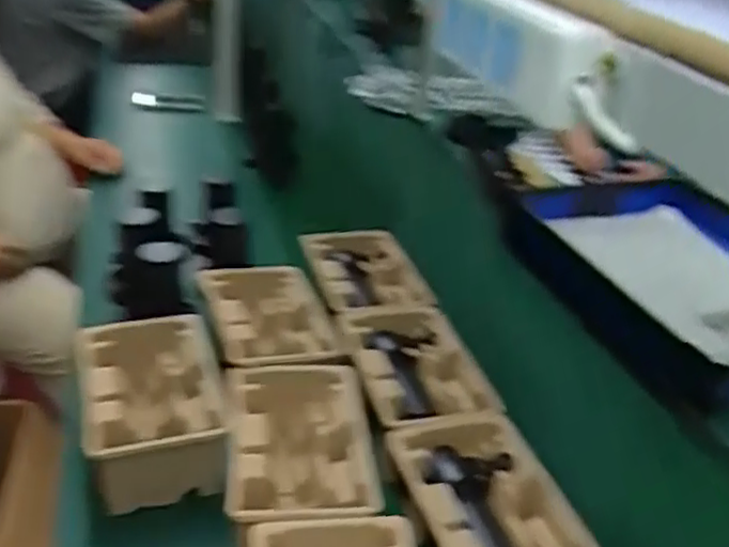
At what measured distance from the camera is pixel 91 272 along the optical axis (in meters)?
1.287

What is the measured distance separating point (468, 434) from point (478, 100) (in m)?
1.341

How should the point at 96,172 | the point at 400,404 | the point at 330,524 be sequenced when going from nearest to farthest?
the point at 330,524, the point at 400,404, the point at 96,172

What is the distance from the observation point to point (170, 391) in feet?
2.853

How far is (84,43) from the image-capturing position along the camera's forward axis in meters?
1.628

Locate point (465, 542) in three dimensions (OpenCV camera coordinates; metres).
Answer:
(0.097, 0.257, 0.695)

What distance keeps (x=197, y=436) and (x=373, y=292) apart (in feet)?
1.352

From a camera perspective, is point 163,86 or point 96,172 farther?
point 163,86

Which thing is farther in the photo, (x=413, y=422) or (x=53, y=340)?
(x=53, y=340)

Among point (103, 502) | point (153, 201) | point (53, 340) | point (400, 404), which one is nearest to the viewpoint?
point (103, 502)

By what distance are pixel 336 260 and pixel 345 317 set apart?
15.5cm

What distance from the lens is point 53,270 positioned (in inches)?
52.21

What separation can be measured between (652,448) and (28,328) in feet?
3.631

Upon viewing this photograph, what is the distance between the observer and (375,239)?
3.784 ft

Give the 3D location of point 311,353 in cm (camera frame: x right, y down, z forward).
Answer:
(-6.5, 9.8, 89.1)

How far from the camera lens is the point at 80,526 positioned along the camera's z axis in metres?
0.716

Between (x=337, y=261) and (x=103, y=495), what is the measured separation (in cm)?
48.9

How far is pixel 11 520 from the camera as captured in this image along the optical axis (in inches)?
53.51

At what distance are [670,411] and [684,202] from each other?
52.3cm

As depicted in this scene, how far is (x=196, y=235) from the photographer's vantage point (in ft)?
3.813

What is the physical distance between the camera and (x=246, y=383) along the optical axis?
2.776 ft

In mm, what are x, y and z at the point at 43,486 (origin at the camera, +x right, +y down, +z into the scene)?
(-597, 396, 1352)

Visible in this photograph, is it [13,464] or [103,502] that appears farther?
[13,464]
